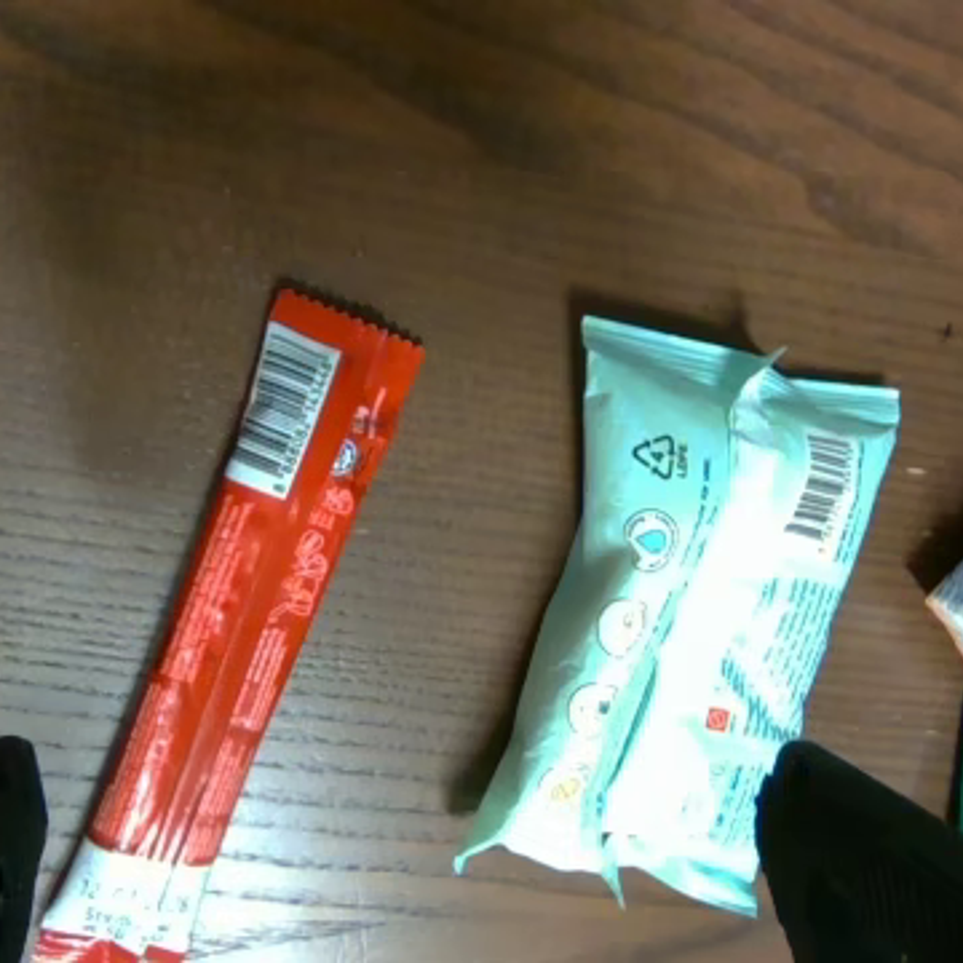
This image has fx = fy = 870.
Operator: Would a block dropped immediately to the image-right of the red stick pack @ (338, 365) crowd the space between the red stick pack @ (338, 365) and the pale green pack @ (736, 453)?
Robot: Yes
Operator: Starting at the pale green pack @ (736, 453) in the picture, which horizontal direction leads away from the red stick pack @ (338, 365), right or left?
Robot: Right
